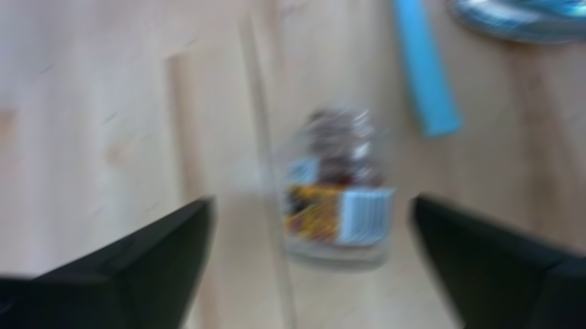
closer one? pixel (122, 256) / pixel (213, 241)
Pixel (122, 256) is in front.
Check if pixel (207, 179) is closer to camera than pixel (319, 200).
no
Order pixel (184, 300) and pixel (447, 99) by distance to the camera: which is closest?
I'd say pixel (184, 300).
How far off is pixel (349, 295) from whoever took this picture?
139 millimetres or so.
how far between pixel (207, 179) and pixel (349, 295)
About 88 millimetres, straight-line.
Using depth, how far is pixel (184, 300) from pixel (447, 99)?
Roughly 124 millimetres.
